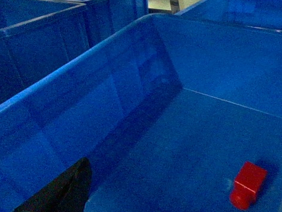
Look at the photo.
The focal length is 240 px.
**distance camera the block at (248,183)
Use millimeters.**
301

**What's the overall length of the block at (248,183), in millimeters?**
61

